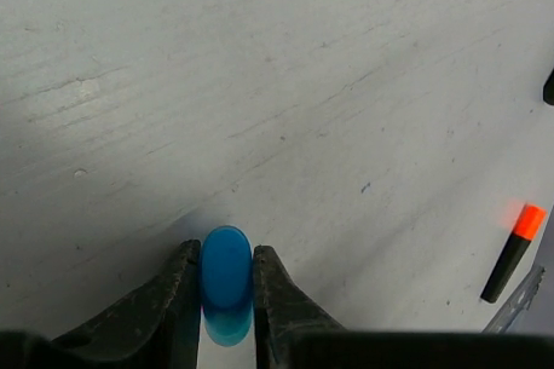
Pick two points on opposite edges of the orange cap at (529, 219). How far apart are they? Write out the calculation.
Actual span ≈ 3.2 cm
Endpoints: (522, 236), (536, 207)
Span in pixels = √((536 - 522)² + (236 - 207)²) = 32 px
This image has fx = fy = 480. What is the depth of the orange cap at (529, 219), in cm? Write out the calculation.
Distance from the camera = focal length × actual span / span in pixels = 480 × 3.2 / 32 = 48.0 cm
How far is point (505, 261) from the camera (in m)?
0.47
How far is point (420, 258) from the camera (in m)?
0.31
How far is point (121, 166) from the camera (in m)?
0.12
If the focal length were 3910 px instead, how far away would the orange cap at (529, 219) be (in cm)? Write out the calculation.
Distance from the camera = focal length × actual span / span in pixels = 3910 × 3.2 / 32 = 391.0 cm
